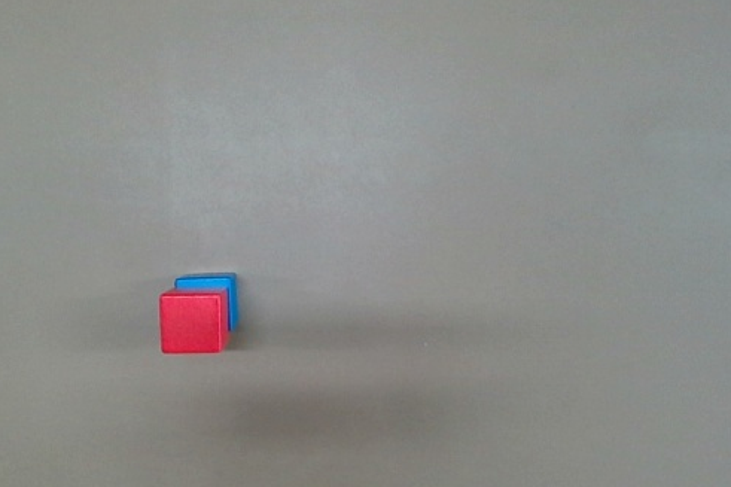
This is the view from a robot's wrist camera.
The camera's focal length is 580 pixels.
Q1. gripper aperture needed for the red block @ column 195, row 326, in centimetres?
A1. 5.3

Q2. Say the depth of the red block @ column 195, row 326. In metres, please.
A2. 0.460

